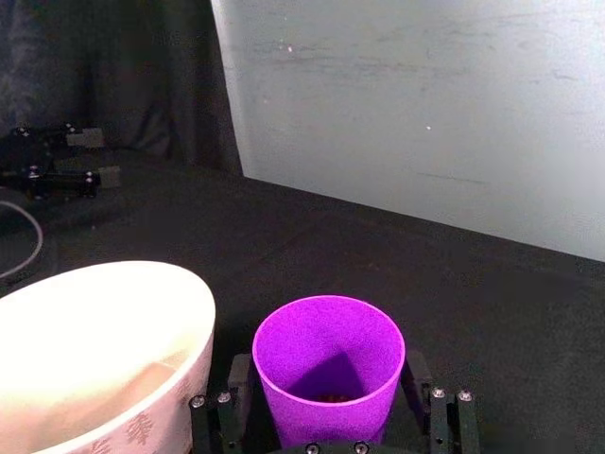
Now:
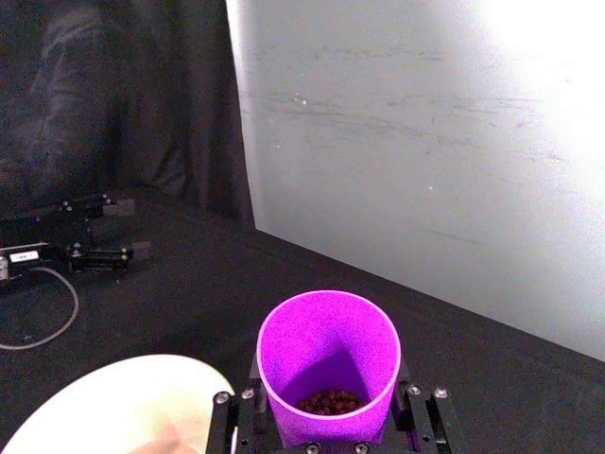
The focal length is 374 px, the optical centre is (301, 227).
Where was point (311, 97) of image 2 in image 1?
[296, 43]
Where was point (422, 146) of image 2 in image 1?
[416, 81]
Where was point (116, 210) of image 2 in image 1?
[82, 140]
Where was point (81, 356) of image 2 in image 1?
hidden
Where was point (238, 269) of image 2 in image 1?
[223, 210]
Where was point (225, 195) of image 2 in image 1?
[213, 157]
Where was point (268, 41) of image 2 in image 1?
out of view
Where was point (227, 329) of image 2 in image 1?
[209, 263]
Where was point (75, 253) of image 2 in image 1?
[31, 175]
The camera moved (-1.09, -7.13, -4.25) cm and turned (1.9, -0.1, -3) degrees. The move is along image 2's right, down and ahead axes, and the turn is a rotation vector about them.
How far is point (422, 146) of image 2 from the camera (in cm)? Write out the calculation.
Same point in image 1: (416, 81)
Lens distortion: small
With the camera's turn undone = (416, 81) rotated by (-1.9, 0.1, 3) degrees = (422, 101)
Shift in y = 101 − 146 = -45 px
Pixels from centre = 101 − 227 = -126 px
Depth = (focal length × move down − pixels from centre × move ahead) ÷ shift = (374 × (-7.13) − (-126) × (-4.25)) ÷ (-45) = (-2666.62 − 535.5) ÷ (-45) = -3202.12 ÷ (-45) = 71.2 cm
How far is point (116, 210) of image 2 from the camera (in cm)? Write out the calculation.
Same point in image 1: (82, 140)
Lens distortion: small
With the camera's turn undone = (82, 140) rotated by (-1.9, 0.1, 3) degrees = (89, 142)
Shift in y = 142 − 210 = -68 px
Pixels from centre = 142 − 227 = -85 px
Depth = (focal length × move down − pixels from centre × move ahead) ÷ shift = (374 × (-7.13) − (-85) × (-4.25)) ÷ (-68) = (-2666.62 − 361.25) ÷ (-68) = -3027.87 ÷ (-68) = 44.5 cm
